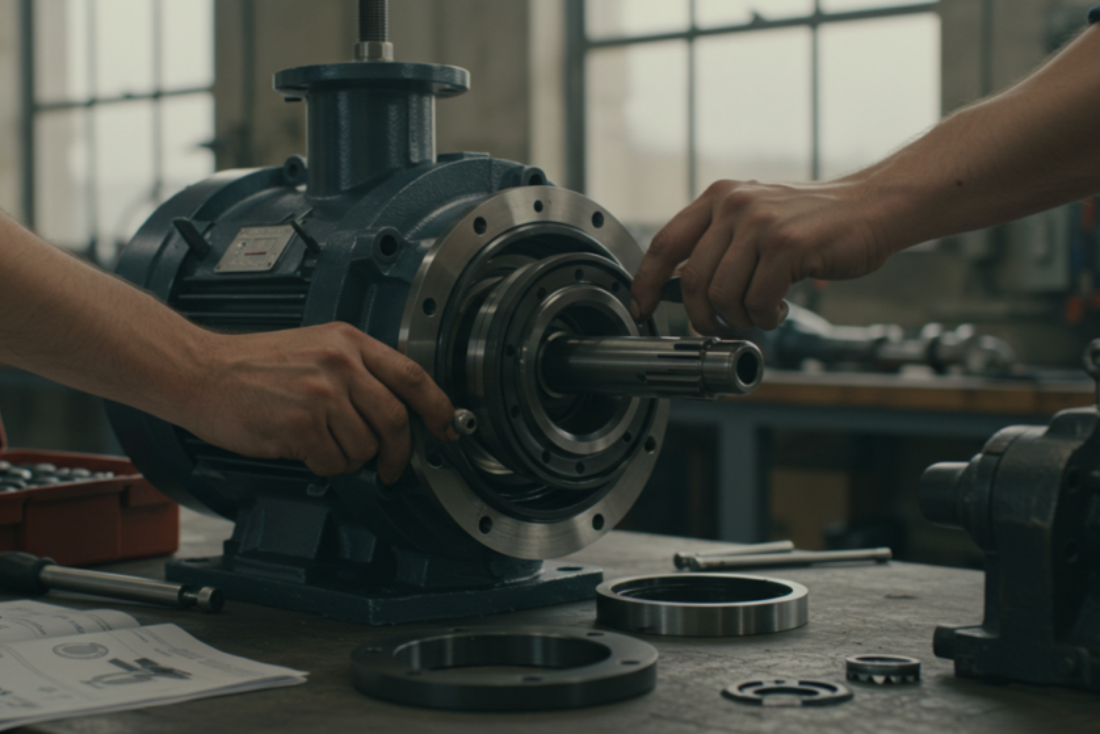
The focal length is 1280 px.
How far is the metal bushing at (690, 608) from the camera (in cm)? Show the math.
Opposite edges: (596, 604), (808, 604)
Physical span ≈ 16.8 cm
Apparent span = 808 - 596 = 212 px
Distance from the camera = focal length · physical span / apparent span = 1280 · 16.8 / 212 = 101.4 cm
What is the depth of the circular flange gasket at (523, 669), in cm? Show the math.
Opposite edges: (350, 669), (657, 669)
Physical span ≈ 20.0 cm
Apparent span = 657 - 350 = 307 px
Distance from the camera = focal length · physical span / apparent span = 1280 · 20.0 / 307 = 83.4 cm
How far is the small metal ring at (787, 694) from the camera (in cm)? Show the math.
Opposite edges: (721, 690), (853, 694)
Physical span ≈ 8.3 cm
Apparent span = √((853 - 721)² + (694 - 690)²) = 132 px
Distance from the camera = focal length · physical span / apparent span = 1280 · 8.3 / 132 = 80.5 cm
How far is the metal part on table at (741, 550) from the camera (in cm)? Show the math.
Opposite edges: (674, 556), (794, 545)
Physical span ≈ 12.7 cm
Apparent span = √((794 - 674)² + (556 - 545)²) = 121 px
Distance from the camera = focal length · physical span / apparent span = 1280 · 12.7 / 121 = 134.3 cm
